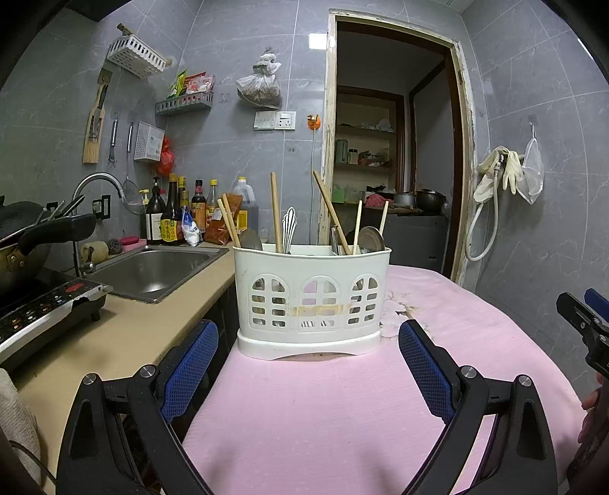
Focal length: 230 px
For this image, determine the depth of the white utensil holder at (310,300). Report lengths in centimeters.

24.3 centimetres

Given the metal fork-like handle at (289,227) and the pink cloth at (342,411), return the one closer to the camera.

the pink cloth

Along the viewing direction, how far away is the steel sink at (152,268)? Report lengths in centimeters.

69.6 centimetres

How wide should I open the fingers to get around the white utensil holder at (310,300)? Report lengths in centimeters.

17.2 centimetres

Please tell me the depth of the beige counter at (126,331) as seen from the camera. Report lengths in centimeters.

25.0 centimetres

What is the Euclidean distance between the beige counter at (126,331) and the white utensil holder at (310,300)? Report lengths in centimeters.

27.0 centimetres

